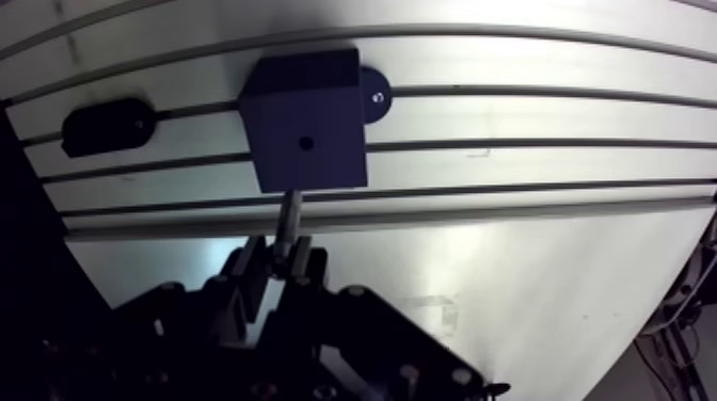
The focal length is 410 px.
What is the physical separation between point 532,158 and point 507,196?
0.048m

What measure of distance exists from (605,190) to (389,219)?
22.8 centimetres

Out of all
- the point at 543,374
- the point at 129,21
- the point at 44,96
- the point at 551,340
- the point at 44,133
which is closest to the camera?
the point at 129,21

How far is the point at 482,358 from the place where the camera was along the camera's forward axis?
0.547 metres

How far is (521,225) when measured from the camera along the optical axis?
1.247 feet

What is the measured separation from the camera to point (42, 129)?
315 mm

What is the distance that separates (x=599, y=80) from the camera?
11.29 inches

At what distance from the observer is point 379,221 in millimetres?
384

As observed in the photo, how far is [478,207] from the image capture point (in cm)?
38.0

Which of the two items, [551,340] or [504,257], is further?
[551,340]

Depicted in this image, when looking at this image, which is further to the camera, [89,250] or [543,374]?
[543,374]

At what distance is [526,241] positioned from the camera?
0.395m

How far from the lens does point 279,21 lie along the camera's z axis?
0.878ft

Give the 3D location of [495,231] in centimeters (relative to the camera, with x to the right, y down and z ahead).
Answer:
(13.9, 2.0, 38.6)

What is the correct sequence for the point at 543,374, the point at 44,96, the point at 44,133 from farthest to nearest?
the point at 543,374 > the point at 44,133 > the point at 44,96

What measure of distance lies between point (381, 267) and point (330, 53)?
0.225m

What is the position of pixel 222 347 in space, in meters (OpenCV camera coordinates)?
(-0.033, 0.034, 0.096)

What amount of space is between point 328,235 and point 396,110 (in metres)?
0.140

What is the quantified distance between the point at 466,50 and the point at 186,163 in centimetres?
26.0

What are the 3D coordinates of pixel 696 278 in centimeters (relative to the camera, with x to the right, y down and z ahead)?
(48.5, 9.5, 42.4)

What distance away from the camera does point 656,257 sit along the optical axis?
1.356ft

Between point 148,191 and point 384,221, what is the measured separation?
0.234 meters

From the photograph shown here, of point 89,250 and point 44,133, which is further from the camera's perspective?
point 89,250
